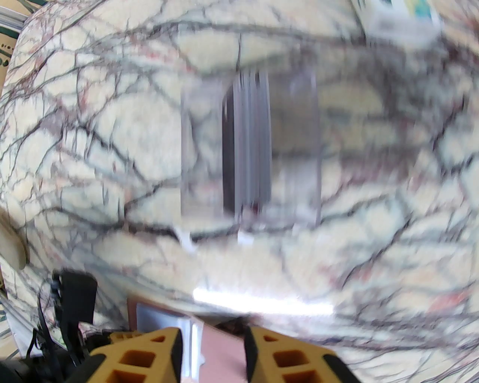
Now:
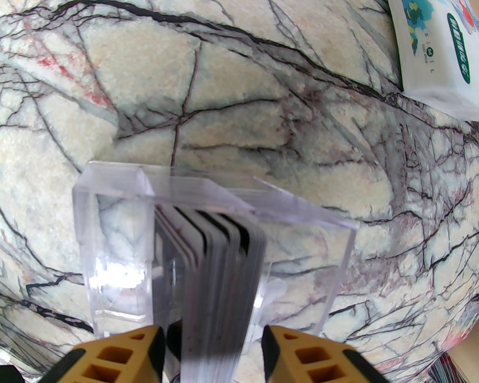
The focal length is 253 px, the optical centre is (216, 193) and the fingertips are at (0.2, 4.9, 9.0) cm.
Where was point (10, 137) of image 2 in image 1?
[129, 98]
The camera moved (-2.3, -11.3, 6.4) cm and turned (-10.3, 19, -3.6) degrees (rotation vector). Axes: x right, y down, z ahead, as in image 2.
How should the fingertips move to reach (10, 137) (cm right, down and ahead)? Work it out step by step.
In image 1: (129, 98)
Lens distortion: small
Corrected for the turn = (129, 98) rotated by (10.3, -19, 3.6) degrees = (12, 3)
Disparity in y = 3 - 137 = -134 px
Pixels from centre = 3 - 193 = -190 px
Depth = (focal length × move down - pixels from centre × move ahead) / disparity = (253 × (-11.3) - (-190) × 6.4) / (-134) = (-2858.9 - (-1216)) / (-134) = -1642.9 / (-134) = 12.3 cm
Right of the camera ≈ -14.2 cm
Down from the camera ≈ -3.9 cm
From the fingertips = (right, down, depth) - fingertips = (-14.2, -3.9, 12.3) - (0.2, 4.9, 9.0) = (-14.4, -8.8, 3.3) cm
If I closed now, would that point be between the fingertips? no
